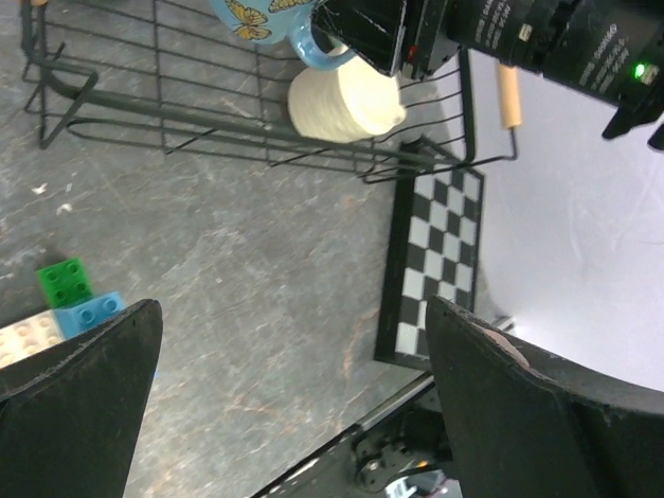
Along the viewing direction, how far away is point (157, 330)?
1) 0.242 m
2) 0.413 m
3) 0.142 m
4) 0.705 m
3
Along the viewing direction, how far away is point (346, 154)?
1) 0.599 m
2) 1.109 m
1
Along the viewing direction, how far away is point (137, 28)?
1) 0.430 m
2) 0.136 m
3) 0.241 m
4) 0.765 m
1
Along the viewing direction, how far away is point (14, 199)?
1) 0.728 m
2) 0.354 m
2
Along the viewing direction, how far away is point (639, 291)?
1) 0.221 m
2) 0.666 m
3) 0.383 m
2
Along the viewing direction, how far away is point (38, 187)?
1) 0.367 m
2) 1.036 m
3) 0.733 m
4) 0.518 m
1
